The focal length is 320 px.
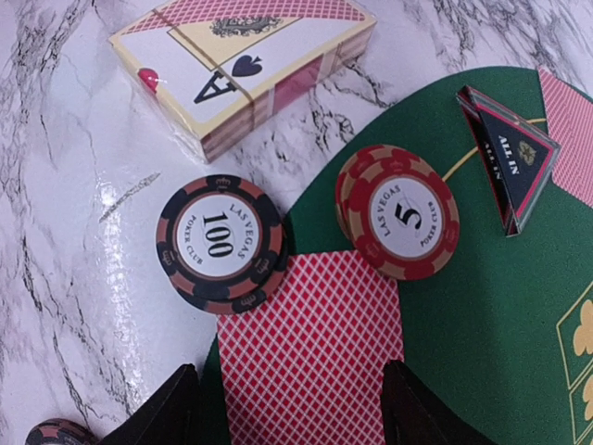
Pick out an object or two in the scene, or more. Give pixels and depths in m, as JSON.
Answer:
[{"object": "single red-backed card", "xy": [310, 352], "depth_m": 0.099}]

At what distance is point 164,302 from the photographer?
100 millimetres

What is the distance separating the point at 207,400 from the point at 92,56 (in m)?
0.154

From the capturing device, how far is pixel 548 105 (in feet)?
0.464

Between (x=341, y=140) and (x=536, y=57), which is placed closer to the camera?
(x=341, y=140)

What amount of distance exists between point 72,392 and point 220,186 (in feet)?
0.312

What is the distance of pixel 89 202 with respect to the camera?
0.103 m

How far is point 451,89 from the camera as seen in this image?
0.131 meters

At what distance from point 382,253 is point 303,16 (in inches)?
3.68

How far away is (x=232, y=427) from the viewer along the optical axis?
91mm

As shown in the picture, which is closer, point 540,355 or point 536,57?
point 540,355

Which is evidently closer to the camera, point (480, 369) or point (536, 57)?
point (480, 369)

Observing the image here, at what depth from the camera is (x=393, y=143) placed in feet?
0.393

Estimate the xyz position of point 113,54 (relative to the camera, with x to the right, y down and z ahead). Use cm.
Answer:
(-8.0, -7.6, 11.8)

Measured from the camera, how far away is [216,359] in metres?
0.096

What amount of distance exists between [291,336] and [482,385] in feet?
0.277

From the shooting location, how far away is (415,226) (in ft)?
0.312

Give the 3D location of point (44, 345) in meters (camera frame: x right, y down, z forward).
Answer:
(-0.092, 0.047, 0.090)
